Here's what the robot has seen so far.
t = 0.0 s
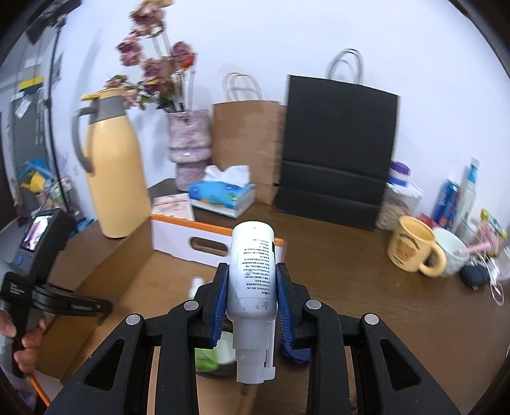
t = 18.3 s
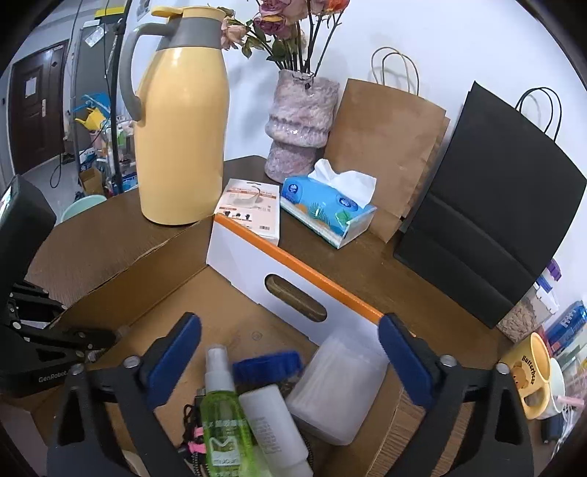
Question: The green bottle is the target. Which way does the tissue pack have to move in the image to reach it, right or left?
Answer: left

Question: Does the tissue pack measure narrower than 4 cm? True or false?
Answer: false

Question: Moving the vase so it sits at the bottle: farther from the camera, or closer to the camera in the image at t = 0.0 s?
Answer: closer

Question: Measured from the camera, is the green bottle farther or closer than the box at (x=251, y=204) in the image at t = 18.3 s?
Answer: closer

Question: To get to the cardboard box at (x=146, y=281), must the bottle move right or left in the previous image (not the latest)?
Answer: left

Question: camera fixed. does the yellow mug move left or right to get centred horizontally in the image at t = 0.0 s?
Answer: left

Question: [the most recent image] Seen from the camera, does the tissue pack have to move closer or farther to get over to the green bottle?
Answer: closer

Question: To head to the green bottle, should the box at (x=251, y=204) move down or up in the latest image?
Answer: down

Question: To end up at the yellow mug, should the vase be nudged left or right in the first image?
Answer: right

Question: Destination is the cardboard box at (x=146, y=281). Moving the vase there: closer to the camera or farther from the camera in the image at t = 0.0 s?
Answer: closer

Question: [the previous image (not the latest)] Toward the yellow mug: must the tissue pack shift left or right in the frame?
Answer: right

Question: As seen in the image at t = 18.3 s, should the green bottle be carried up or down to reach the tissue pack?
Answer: up

